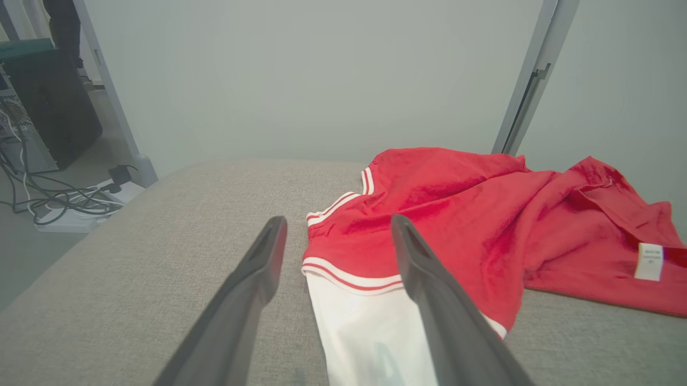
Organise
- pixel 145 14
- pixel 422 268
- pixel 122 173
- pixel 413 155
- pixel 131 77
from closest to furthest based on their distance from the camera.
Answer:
pixel 422 268, pixel 413 155, pixel 145 14, pixel 131 77, pixel 122 173

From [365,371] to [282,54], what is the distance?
61.0 centimetres

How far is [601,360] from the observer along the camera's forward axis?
0.169 m

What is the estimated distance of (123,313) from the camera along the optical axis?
0.645ft

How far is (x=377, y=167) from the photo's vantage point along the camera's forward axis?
1.212 ft

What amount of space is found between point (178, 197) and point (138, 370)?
22.3 centimetres

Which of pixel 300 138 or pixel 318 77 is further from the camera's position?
pixel 300 138

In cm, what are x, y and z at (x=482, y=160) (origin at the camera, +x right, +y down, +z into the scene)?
(17.8, -5.8, 33.7)

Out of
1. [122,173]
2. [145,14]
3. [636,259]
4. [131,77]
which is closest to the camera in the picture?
[636,259]

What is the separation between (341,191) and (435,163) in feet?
0.414

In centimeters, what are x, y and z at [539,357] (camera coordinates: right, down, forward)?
(13.1, 10.2, 17.2)

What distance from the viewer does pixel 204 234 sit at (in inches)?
10.62

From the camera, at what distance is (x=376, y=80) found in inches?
23.43

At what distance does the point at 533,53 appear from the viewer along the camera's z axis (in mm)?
559

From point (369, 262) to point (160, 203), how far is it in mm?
279

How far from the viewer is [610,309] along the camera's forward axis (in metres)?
0.199

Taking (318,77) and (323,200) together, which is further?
(318,77)

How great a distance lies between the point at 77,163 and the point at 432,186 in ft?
5.321

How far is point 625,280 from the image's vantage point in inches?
8.13

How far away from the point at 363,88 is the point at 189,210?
0.465m

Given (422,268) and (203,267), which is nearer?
(422,268)

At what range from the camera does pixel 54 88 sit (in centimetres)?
106.7

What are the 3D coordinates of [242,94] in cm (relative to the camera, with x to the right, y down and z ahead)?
(-23.9, -26.3, 61.5)
